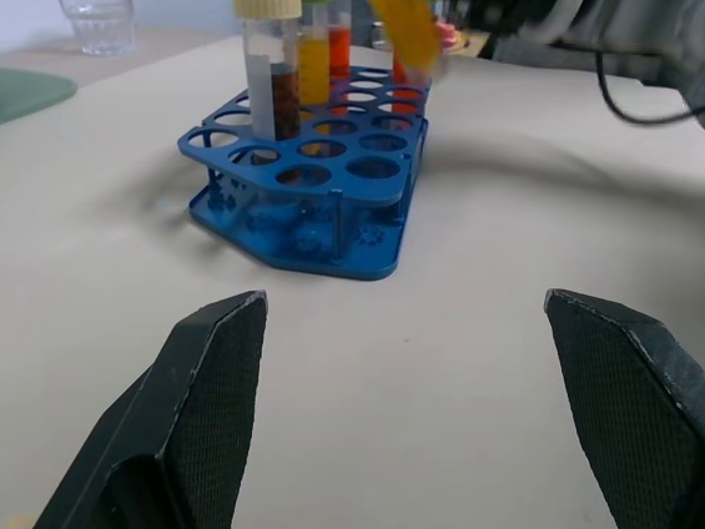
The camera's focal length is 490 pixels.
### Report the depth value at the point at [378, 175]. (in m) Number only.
0.283

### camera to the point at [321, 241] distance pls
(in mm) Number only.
272

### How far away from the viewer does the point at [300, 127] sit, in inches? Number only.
11.7

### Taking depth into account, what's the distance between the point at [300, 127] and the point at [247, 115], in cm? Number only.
4.7

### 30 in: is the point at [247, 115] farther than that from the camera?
no

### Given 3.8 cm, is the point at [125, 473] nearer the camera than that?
no

